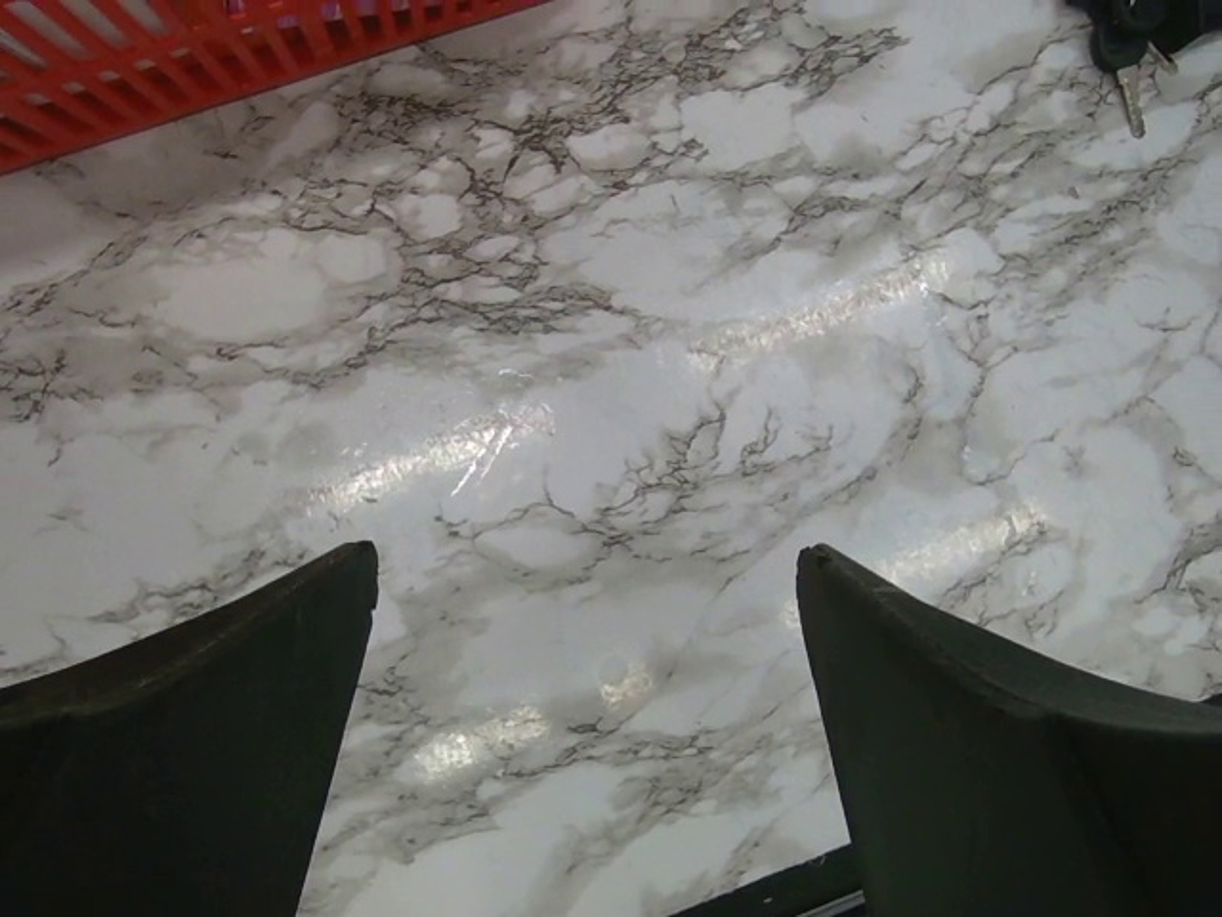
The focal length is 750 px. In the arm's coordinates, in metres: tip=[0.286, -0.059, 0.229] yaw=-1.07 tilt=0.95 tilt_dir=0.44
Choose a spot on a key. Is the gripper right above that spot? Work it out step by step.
Key: at (1117, 52)
Going straight down, the gripper lands at: (563, 536)
Gap right in the image ~ 0.284 m
Gap up in the image ~ 0.249 m
Image right, in the arm's axes = (cos(yaw), sin(yaw)) = (cos(-1.07), sin(-1.07)) = (0.480, -0.877)
Image up, in the arm's axes = (-sin(yaw), cos(yaw)) = (0.877, 0.480)
Move = gap right * image right + gap up * image up = 0.284 * (0.480, -0.877) + 0.249 * (0.877, 0.480) = (0.355, -0.130) m
Goal = tip + move = (0.286, -0.059) + (0.355, -0.130) = (0.641, -0.189) m
Length of the move = sqrt(0.355**2 + (-0.130)**2) = 0.378 m
Lined up (within 0.02 m)? 0.378 >= 0.02, so no
